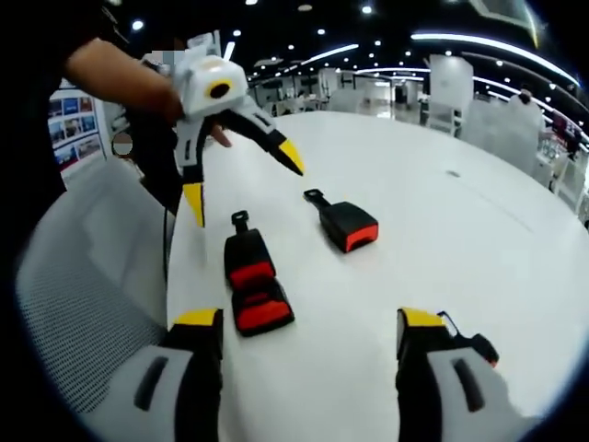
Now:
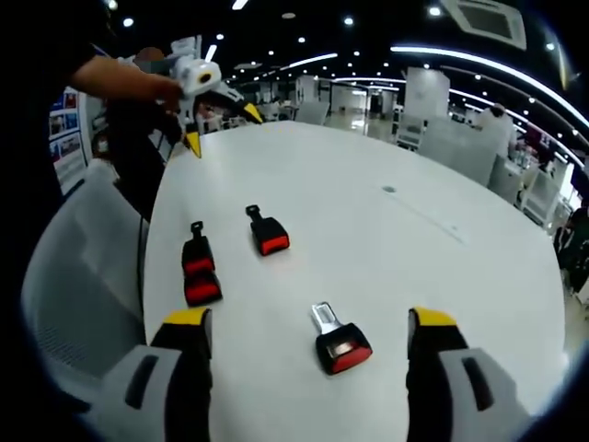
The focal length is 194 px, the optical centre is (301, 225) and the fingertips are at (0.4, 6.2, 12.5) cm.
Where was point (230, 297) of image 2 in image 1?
[307, 317]
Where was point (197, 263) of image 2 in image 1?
[249, 269]
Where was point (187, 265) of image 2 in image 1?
[233, 272]
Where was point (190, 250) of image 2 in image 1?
[234, 249]
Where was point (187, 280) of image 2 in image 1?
[236, 294]
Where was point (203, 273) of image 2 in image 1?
[262, 284]
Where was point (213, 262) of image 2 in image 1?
[273, 265]
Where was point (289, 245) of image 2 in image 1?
[376, 237]
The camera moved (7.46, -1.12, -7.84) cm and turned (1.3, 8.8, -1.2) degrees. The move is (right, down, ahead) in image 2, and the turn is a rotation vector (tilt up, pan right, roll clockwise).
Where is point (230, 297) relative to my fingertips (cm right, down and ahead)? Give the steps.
Match in image 1: (307, 317)
Lens distortion: too large to triangulate
Estimated depth ≈ 23.6 cm
Right of the camera ≈ -9.5 cm
Down from the camera ≈ 9.8 cm
From the fingertips = (right, down, depth) − fingertips = (-9.5, 9.8, 23.6) − (0.4, 6.2, 12.5) = (-9.9, 3.6, 11.1) cm
Between the fingers? no
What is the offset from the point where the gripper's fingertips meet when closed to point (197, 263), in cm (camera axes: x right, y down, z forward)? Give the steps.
Match in image 1: (249, 269)
Lens distortion: too large to triangulate
Estimated depth ≈ 25.0 cm
Right of the camera ≈ -15.1 cm
Down from the camera ≈ 5.6 cm
From the fingertips = (right, down, depth) − fingertips = (-15.1, 5.6, 25.0) − (0.4, 6.2, 12.5) = (-15.5, -0.6, 12.5) cm
Between the fingers? no
